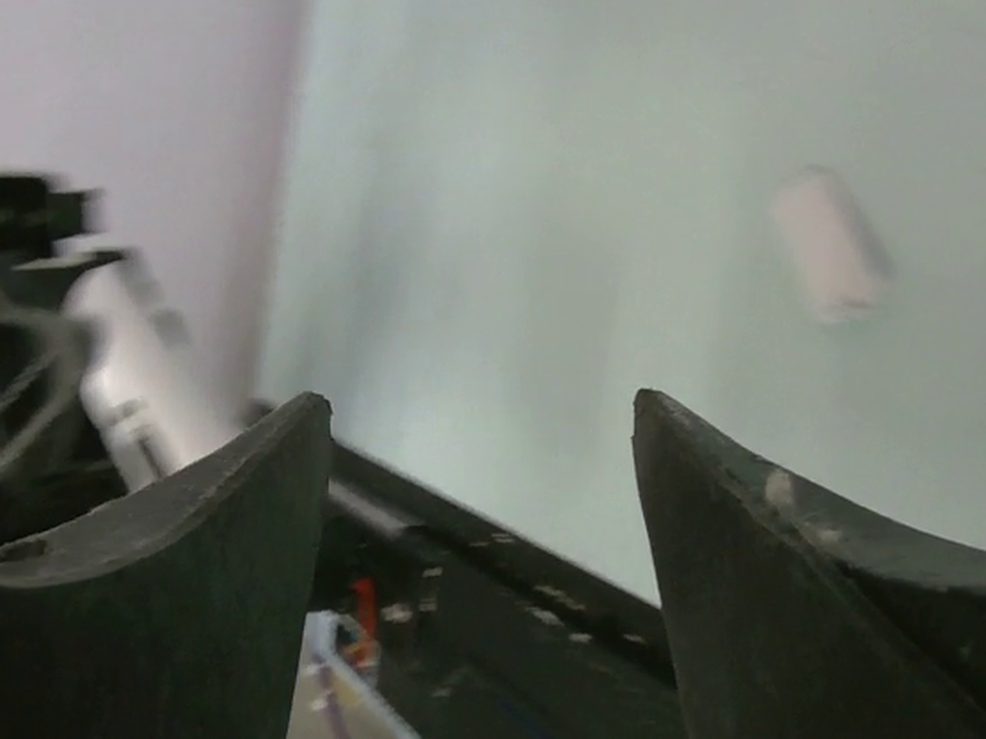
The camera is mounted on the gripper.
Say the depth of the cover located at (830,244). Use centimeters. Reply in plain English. Estimated at 29.1 cm.
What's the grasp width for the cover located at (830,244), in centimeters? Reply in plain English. That'd be about 3.1 cm.
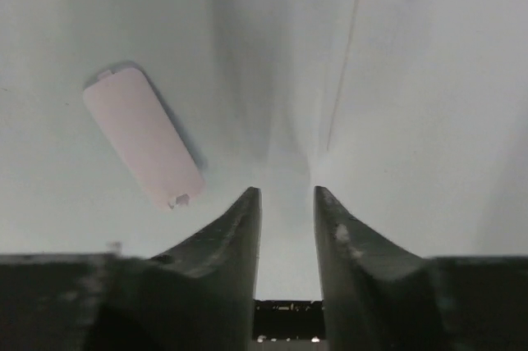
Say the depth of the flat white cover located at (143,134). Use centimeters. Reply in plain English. Estimated at 15.0 cm.
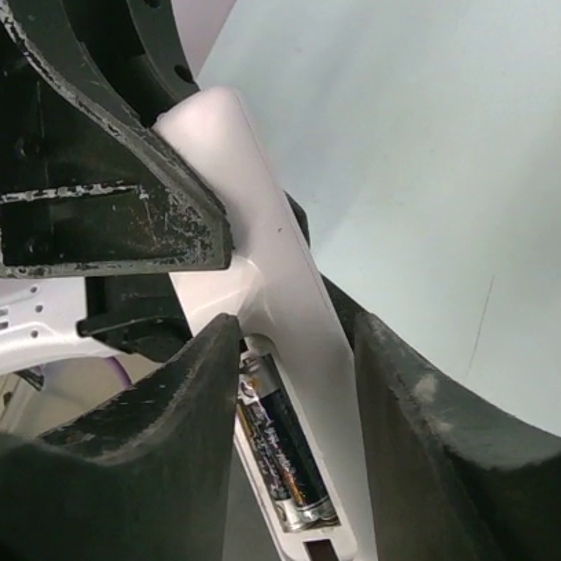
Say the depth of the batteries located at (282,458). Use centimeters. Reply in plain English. Estimated at 15.2 cm.
